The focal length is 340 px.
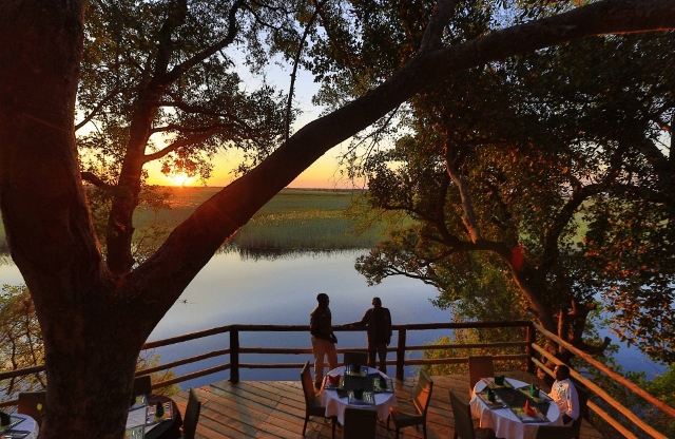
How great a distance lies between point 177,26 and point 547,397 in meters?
7.99

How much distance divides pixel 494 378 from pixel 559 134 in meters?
3.97

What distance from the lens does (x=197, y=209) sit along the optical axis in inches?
72.5

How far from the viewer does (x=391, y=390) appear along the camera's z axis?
442 centimetres

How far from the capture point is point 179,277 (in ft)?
5.89

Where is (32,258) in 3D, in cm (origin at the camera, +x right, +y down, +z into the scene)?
(-140, 18, 156)

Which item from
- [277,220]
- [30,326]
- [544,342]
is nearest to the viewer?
[544,342]

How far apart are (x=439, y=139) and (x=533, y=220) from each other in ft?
8.13

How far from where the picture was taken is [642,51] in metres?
4.88

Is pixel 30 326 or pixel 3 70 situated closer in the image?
pixel 3 70

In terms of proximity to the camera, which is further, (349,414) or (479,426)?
(479,426)

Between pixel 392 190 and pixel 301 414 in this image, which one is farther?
pixel 392 190

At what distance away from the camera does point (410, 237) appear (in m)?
11.6

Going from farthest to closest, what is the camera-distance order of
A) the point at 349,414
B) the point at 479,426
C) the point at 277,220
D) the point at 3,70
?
the point at 277,220
the point at 479,426
the point at 349,414
the point at 3,70

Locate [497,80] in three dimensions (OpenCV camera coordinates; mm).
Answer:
(2738, -2377, 5840)

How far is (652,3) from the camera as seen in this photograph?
171 cm

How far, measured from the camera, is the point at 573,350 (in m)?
4.64

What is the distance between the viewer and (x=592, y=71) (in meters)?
5.14

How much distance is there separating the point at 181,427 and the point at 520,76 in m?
7.48

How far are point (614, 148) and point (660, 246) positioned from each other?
67.9 inches

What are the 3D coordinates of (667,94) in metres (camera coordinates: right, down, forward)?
(4.80, -1.82, 4.96)

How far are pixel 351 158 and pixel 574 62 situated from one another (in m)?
4.01

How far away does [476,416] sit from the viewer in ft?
15.6
